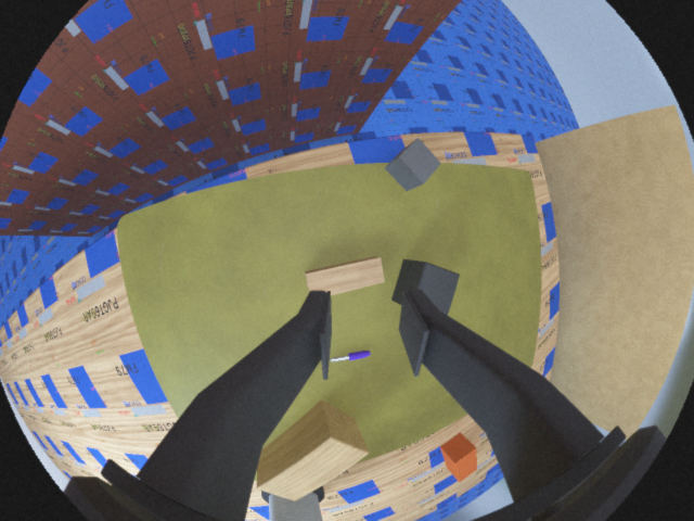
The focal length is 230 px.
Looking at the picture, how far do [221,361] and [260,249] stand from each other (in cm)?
11.5

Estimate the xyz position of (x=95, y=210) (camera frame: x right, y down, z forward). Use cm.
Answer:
(-104.9, -21.1, 51.4)

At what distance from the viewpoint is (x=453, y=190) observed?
0.228 m

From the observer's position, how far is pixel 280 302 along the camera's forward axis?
0.190 m

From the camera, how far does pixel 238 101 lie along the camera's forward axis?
18.48 inches

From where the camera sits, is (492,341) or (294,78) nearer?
(492,341)

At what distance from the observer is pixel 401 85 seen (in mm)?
1036

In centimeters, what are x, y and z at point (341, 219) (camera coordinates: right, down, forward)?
(-0.5, -3.6, 19.9)

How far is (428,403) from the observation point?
0.789 feet

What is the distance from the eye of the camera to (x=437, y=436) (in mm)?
256

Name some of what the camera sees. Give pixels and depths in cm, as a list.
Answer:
- block (346,276): 18.6 cm
- plug (352,356): 20.3 cm

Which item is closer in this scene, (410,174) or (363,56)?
(410,174)

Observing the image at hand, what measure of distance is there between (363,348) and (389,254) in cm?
9.5

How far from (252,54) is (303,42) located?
115mm

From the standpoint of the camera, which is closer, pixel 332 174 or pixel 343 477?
pixel 332 174

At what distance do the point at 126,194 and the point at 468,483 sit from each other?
149.7cm

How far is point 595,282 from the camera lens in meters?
0.313

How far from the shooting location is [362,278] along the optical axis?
0.621 feet
